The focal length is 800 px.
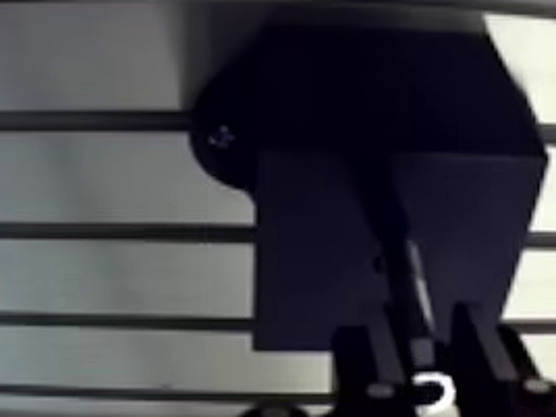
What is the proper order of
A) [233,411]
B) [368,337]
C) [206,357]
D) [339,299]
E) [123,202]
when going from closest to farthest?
[368,337], [339,299], [123,202], [206,357], [233,411]

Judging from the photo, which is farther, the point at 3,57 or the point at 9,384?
the point at 9,384

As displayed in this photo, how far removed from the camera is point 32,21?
0.243 m

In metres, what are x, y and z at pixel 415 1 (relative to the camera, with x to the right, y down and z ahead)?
(0.043, -0.066, 0.245)

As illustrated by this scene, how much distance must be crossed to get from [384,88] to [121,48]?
8.9cm

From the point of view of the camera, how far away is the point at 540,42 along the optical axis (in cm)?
24.9

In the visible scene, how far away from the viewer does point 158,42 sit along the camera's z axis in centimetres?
25.0

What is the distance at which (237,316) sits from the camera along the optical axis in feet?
1.076

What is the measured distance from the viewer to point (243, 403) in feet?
1.203

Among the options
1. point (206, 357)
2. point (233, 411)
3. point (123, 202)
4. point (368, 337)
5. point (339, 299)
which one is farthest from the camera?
point (233, 411)

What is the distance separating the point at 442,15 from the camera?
245mm

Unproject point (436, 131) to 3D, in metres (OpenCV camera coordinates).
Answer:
(0.040, -0.020, 0.201)

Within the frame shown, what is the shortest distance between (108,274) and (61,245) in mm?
23

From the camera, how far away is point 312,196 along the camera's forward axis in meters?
0.201

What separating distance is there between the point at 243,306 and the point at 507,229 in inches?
5.64

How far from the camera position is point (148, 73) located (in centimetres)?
25.7

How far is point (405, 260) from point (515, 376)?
0.199ft

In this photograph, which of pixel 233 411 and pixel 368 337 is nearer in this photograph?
pixel 368 337

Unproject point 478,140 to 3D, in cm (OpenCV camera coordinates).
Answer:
(5.1, -1.8, 19.9)

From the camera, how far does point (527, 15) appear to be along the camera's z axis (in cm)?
24.5

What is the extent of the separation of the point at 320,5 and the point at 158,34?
0.052 meters

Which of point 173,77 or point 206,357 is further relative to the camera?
point 206,357

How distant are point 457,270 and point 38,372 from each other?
0.712 feet
